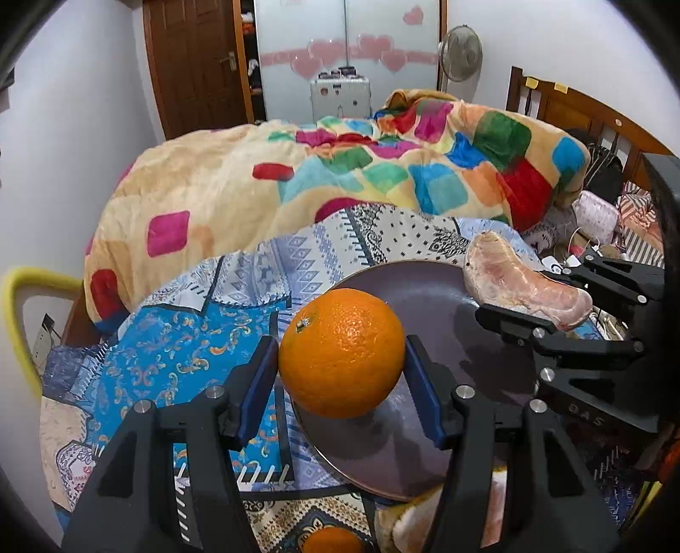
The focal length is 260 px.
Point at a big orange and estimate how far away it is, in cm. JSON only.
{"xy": [341, 354], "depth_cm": 9.4}
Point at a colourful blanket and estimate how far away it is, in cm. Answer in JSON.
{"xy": [202, 195], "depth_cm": 42.1}
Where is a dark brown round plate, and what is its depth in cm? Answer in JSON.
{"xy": [381, 450], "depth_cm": 13.3}
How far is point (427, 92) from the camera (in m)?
0.761
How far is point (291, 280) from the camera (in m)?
0.343
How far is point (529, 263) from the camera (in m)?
0.240
